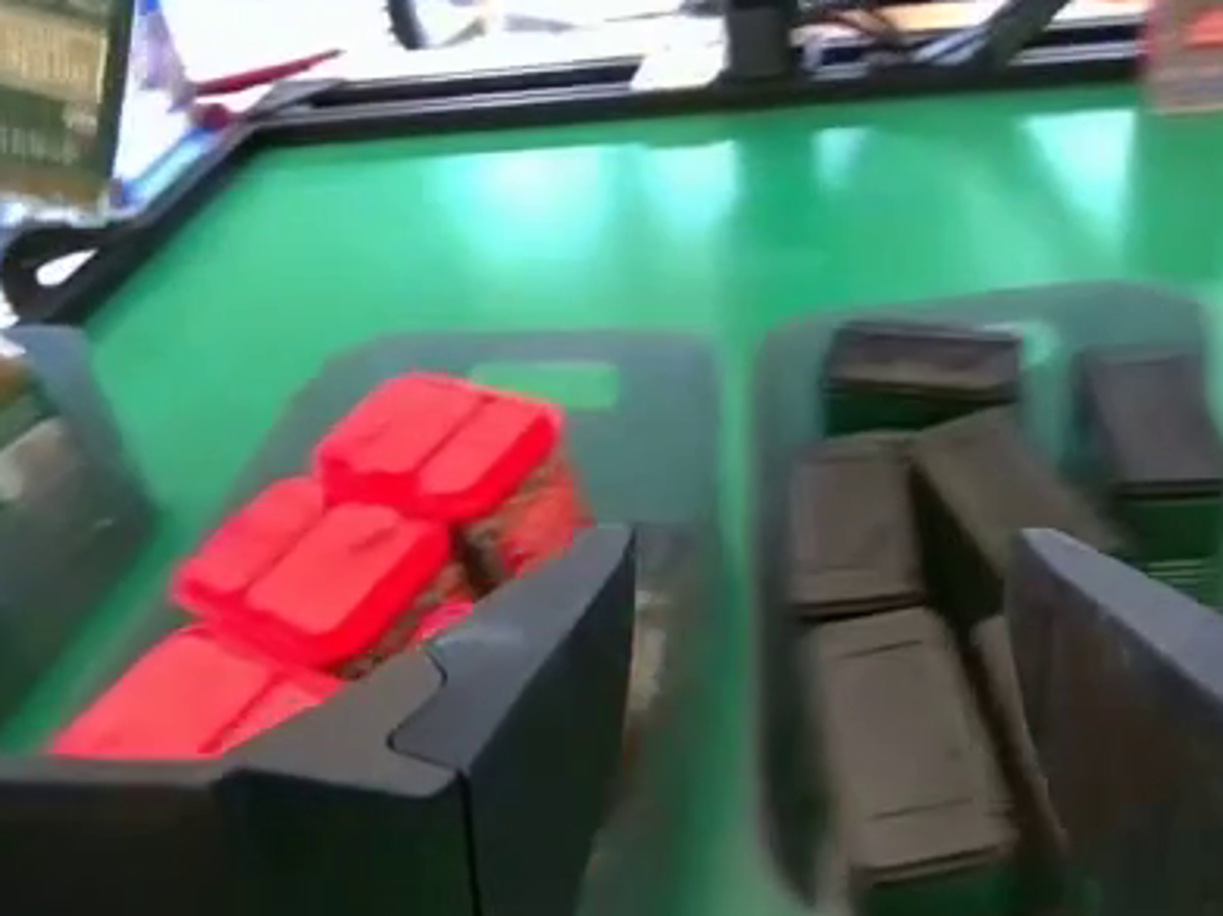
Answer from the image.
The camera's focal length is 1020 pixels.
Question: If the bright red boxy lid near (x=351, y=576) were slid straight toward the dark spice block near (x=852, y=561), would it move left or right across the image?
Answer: Right

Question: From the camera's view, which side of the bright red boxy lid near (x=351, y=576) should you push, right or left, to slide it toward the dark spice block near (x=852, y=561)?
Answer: Left

